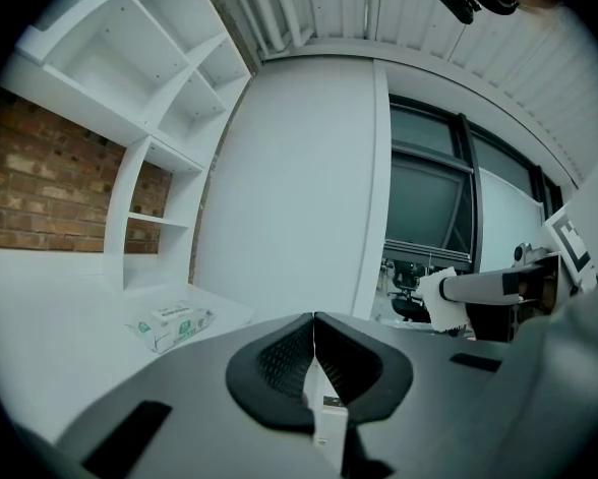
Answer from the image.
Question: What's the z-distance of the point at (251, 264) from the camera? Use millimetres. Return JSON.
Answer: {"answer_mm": 867}

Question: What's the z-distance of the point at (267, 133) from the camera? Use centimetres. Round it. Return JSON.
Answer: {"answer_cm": 91}

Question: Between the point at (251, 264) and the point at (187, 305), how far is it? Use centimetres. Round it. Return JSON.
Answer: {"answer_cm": 53}

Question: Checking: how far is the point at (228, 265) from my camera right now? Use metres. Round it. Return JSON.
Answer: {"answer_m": 0.90}

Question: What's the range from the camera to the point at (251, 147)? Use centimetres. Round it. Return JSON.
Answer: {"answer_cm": 93}

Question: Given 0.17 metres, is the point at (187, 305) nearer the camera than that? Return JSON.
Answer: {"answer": false}

